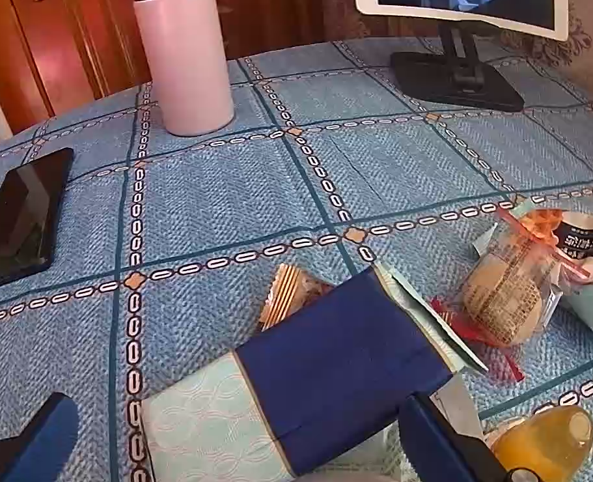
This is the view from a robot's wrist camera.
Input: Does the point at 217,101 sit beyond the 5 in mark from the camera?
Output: yes
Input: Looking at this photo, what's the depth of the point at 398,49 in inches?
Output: Close to 18.6 in.
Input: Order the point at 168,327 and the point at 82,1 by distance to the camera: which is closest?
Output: The point at 168,327.
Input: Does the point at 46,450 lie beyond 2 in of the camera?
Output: yes
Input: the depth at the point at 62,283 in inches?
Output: Close to 8.2 in.
